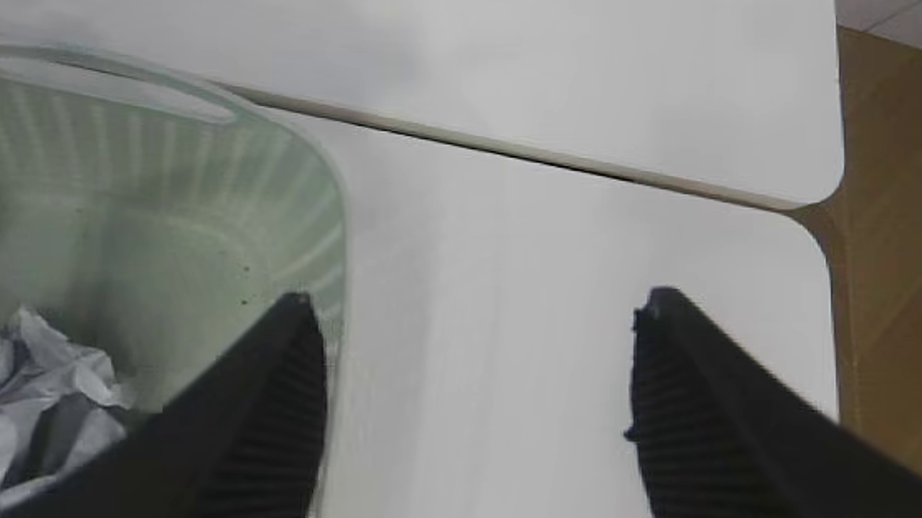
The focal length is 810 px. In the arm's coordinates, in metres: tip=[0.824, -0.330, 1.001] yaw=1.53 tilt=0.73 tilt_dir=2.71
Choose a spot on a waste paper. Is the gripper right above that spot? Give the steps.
Waste paper: at (17, 399)
Going straight down, the gripper lands at: (292, 332)
Error right in the picture: about -0.084 m
Error up in the picture: about -0.018 m
Picture right, in the arm's axes = (cos(yaw), sin(yaw)) = (cos(1.53), sin(1.53)) = (0.041, 0.999)
Picture up, in the arm's axes = (-sin(yaw), cos(yaw)) = (-0.999, 0.041)
Move = error right * picture right + error up * picture up = -0.084 * (0.041, 0.999) + (-0.018) * (-0.999, 0.041) = (0.015, -0.085) m
Target = tip + move = (0.824, -0.330) + (0.015, -0.085) = (0.839, -0.415) m
Length of the move = sqrt(0.015^2 + (-0.085)^2) = 0.086 m
Lined up (within 0.02 m)? 0.086 >= 0.02, so no
